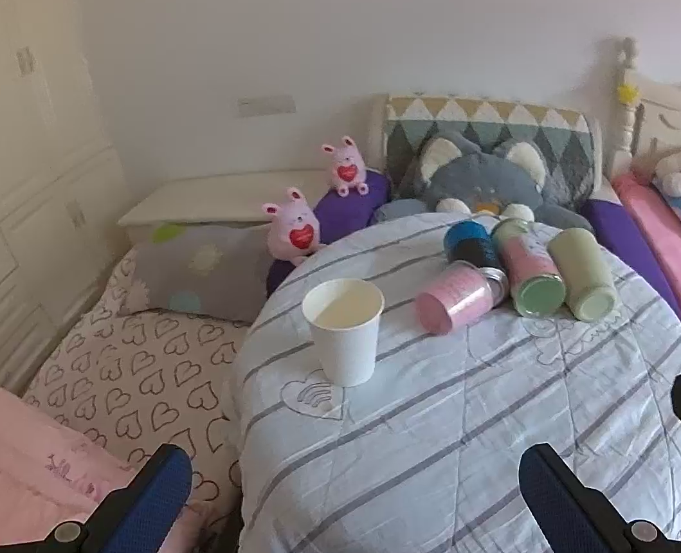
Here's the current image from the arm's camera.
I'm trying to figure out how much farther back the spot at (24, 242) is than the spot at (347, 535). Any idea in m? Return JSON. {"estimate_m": 1.07}
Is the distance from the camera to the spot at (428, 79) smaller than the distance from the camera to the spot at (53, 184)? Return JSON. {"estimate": true}
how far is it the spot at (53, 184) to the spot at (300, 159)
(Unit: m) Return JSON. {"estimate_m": 1.17}
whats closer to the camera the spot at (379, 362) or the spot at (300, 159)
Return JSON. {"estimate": "spot at (379, 362)"}
